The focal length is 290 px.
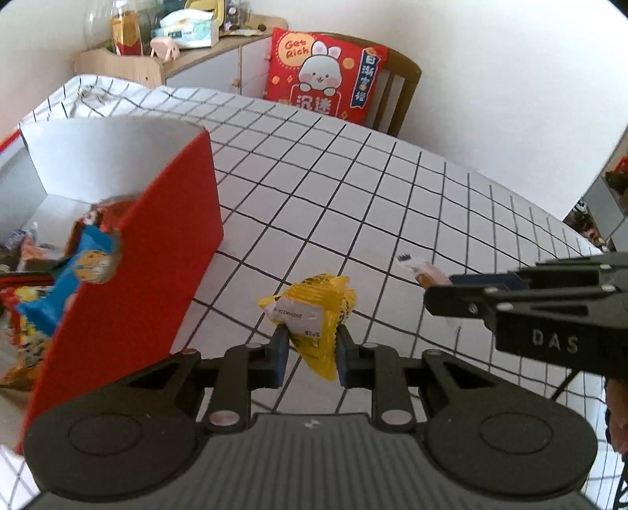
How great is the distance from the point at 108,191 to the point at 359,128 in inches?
13.08

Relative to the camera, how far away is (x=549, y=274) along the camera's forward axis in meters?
0.14

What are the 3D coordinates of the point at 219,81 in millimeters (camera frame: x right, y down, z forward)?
(-227, -448, 609)

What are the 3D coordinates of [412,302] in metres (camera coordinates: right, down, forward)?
(0.084, 0.034, 0.231)

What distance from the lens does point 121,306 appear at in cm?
12.2

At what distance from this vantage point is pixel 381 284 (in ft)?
0.78

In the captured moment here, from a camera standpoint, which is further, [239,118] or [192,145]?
[239,118]

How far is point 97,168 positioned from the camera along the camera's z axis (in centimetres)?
21.0

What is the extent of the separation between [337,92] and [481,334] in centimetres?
78.7

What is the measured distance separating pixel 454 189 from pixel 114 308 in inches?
14.49

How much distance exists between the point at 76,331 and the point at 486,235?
365 millimetres

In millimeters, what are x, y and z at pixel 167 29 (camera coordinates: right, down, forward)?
(-347, -557, 474)

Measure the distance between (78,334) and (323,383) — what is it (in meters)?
0.15

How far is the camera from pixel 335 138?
0.36 meters

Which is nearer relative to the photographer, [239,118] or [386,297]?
[386,297]

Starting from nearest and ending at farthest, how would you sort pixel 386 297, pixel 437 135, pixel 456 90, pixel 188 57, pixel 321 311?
pixel 321 311, pixel 386 297, pixel 188 57, pixel 456 90, pixel 437 135

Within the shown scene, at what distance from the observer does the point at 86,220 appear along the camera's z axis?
17.6 cm

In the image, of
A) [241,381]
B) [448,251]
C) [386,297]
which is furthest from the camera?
[448,251]

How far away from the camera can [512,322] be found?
88 mm

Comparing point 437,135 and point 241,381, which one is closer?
point 241,381

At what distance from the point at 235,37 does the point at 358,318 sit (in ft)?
2.66

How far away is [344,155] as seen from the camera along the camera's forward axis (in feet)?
1.12

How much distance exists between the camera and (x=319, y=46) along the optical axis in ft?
2.28
